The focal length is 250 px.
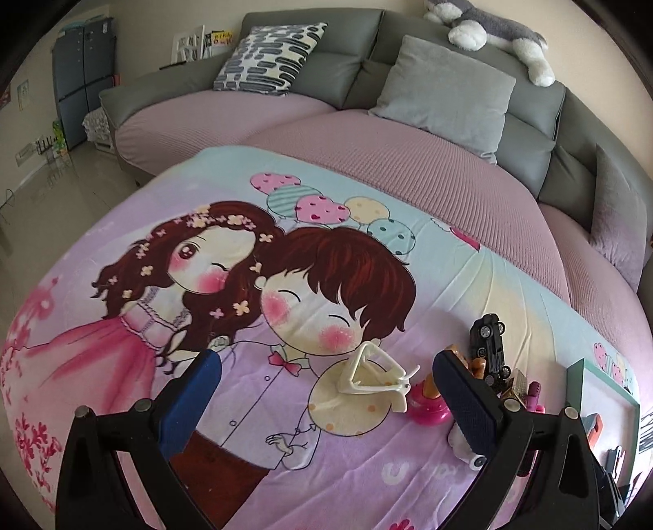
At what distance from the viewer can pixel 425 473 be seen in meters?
0.14

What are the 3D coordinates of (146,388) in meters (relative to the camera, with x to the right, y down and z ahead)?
(-0.137, 0.082, 0.143)

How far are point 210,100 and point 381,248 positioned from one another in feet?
2.85

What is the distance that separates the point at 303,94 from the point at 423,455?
1.07 meters

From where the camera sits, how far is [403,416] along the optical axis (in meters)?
0.17

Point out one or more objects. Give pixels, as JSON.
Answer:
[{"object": "white clip", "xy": [377, 377]}]

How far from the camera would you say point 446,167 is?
0.45 meters

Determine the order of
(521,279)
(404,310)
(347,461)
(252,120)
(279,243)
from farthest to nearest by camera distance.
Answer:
(252,120) > (521,279) > (279,243) > (404,310) > (347,461)

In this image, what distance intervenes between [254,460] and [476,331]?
0.20 meters

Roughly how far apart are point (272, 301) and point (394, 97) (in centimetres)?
69.6

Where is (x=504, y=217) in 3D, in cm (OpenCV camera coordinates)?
(34.0, -12.0, 37.9)

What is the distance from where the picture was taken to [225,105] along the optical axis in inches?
24.08

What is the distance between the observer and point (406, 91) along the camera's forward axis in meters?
0.54

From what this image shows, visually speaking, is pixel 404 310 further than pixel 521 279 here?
No

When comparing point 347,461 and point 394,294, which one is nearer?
point 347,461

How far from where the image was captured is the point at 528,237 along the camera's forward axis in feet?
1.19

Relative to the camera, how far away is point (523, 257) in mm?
328

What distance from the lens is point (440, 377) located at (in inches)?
3.81
